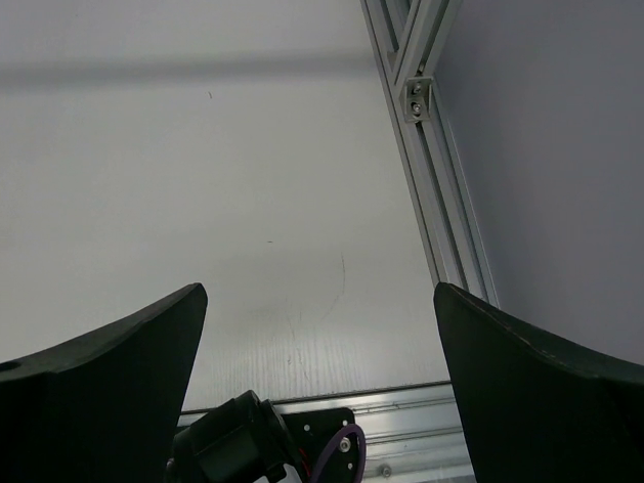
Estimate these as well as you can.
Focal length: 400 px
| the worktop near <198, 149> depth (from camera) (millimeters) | 533 |
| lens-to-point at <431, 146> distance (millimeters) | 512 |
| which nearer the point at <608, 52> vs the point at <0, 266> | point at <608, 52> |
